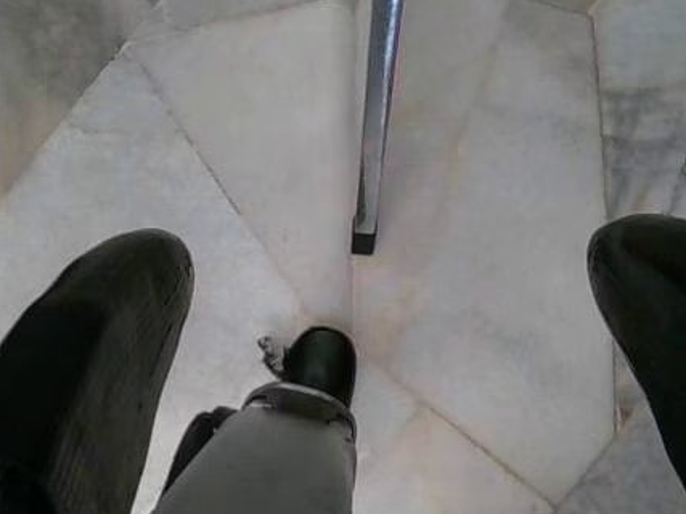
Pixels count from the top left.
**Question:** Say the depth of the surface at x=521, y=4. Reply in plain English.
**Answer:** The surface at x=521, y=4 sits 63.6 cm from the camera.

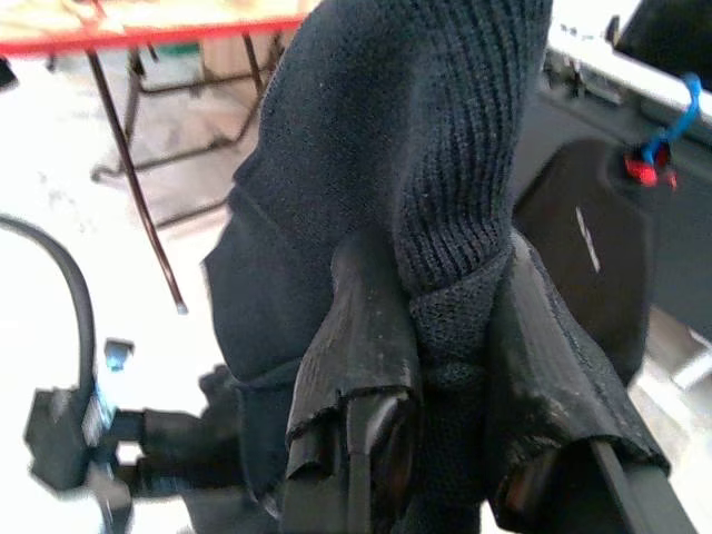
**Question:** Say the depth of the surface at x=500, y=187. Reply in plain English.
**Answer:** The surface at x=500, y=187 sits 6.3 cm from the camera.

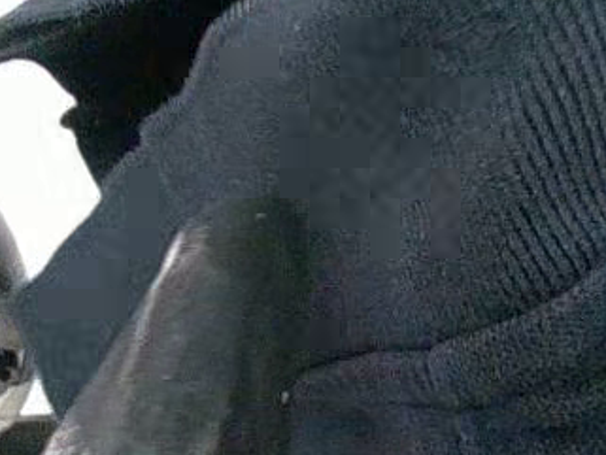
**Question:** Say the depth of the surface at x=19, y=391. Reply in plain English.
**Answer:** The surface at x=19, y=391 sits 49.5 cm from the camera.

